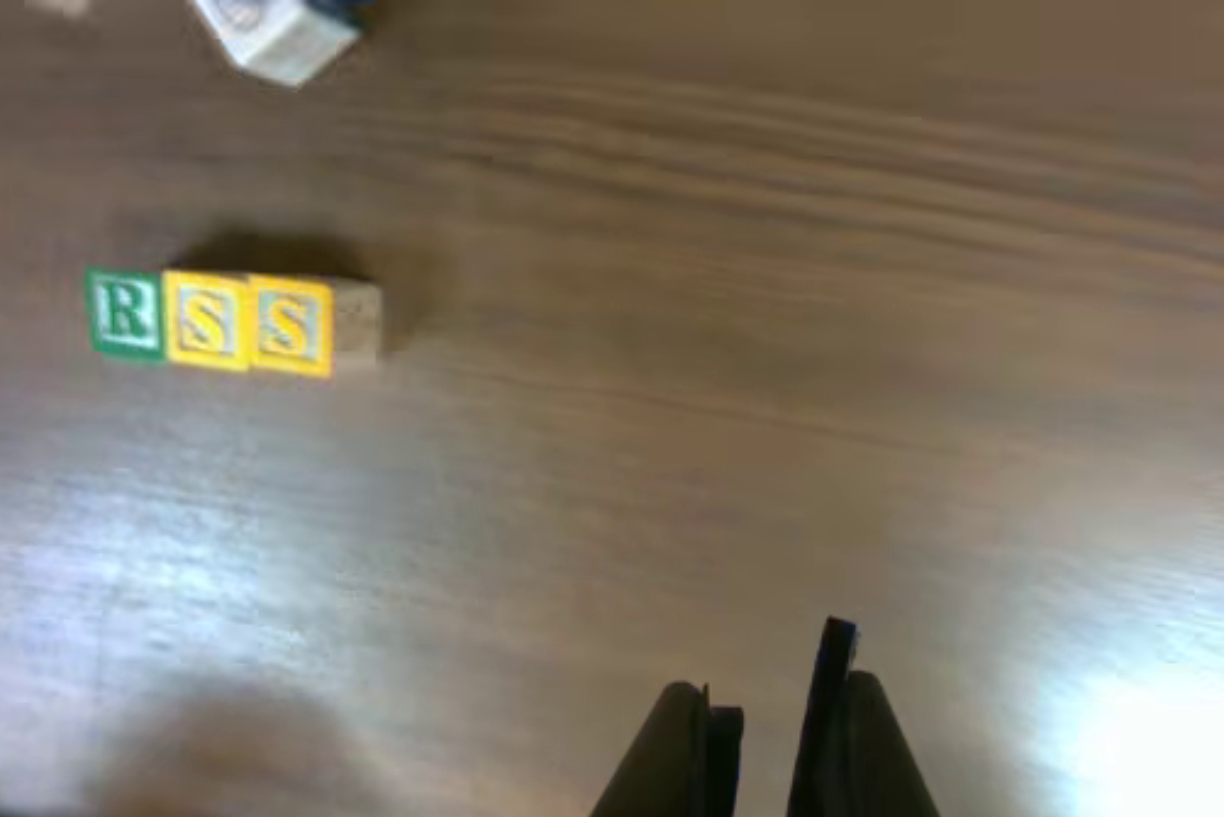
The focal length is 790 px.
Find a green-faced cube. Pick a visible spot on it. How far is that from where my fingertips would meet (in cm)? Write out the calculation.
Where the fingertips would meet: pixel (717, 727), depth: about 9.5 cm
Green-faced cube: pixel (123, 291), depth: about 26.7 cm
Forward = object depth - fingertip depth = 26.7 - 9.5 = 17.2 cm
Right of the fingertips: about -20.3 cm
Down from the fingertips: about -8.4 cm
Total distance = sqrt(forward^2 + right^2 + down^2) = sqrt(17.2^2 + (-20.3)^2 + (-8.4)^2) = 27.9 cm
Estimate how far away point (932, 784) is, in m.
0.293
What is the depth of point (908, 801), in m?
0.063
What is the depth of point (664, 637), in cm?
29.8
